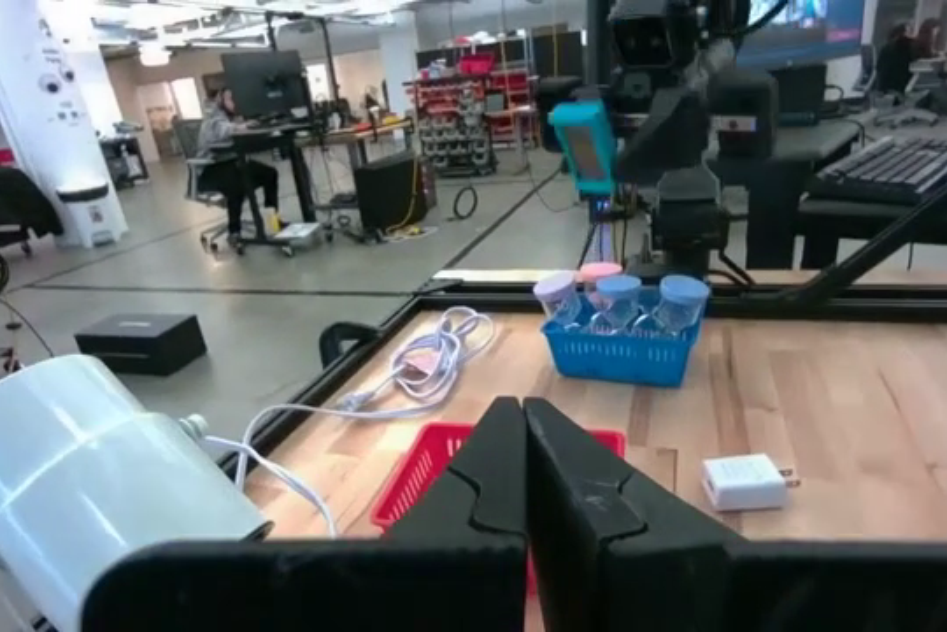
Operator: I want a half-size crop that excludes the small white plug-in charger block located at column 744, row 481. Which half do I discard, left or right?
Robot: right
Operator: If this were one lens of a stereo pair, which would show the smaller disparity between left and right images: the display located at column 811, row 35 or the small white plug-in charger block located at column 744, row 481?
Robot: the display
